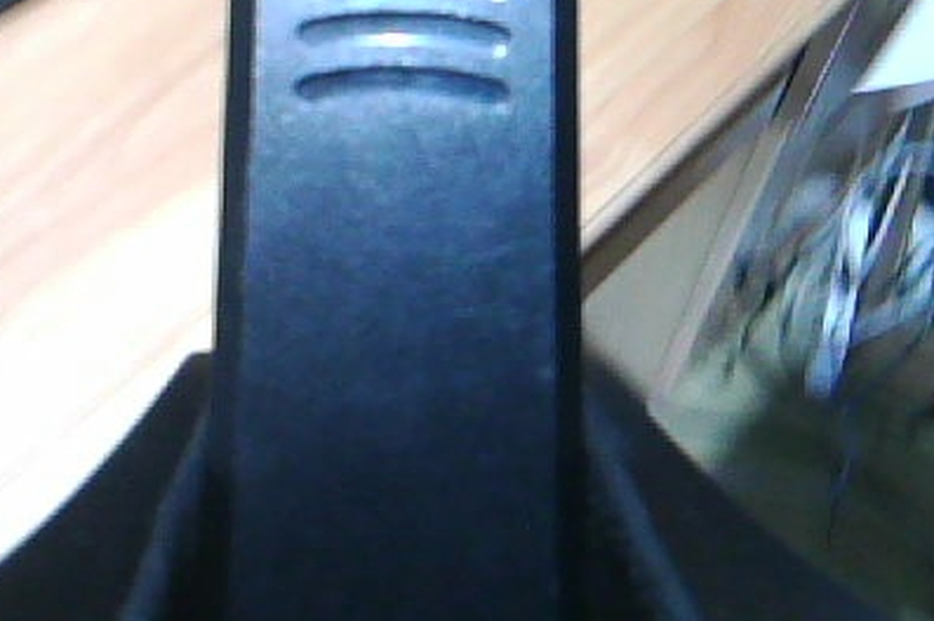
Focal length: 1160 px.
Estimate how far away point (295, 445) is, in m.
0.088
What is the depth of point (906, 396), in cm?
123.3
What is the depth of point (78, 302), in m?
0.494
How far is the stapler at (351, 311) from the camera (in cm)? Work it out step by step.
True span ≈ 3.0 cm
Endpoints: (216, 306), (578, 321)
Apparent span = √((578 - 216)² + (321 - 306)²) = 362 px
Depth = focal length × true span / apparent span = 1160 × 3.0 / 362 = 9.6 cm
